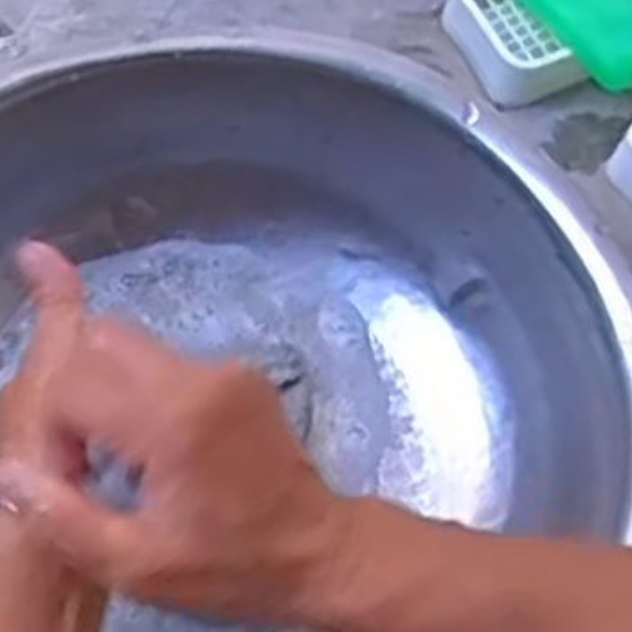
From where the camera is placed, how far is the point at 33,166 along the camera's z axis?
0.549 meters

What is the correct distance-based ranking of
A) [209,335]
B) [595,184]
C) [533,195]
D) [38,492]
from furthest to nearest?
[595,184]
[209,335]
[533,195]
[38,492]

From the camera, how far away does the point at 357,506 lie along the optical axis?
14.70 inches

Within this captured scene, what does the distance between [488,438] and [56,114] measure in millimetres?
256

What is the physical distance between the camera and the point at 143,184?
0.584 metres

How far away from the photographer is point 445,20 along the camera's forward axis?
686 mm

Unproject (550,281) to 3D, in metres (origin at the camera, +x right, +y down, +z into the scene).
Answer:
(0.105, -0.015, 0.530)

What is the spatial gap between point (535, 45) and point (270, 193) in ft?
0.612

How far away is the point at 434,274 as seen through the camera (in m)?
0.578

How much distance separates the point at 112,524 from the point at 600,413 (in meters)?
0.240

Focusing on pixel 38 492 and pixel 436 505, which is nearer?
pixel 38 492

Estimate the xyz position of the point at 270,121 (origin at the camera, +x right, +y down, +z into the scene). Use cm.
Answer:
(-2.2, -9.5, 56.2)

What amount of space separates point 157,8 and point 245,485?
1.377ft

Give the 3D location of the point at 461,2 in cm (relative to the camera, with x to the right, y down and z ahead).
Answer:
(8.2, -17.9, 67.2)

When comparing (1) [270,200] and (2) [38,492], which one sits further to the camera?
(1) [270,200]

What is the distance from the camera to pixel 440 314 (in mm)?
584

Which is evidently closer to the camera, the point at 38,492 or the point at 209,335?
the point at 38,492

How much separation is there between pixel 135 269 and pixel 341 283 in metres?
0.107

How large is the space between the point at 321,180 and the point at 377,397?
11.2cm

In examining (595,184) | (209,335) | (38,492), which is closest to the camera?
(38,492)

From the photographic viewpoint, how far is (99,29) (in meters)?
0.669

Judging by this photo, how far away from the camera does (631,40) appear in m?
0.630

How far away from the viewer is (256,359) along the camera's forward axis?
1.876ft
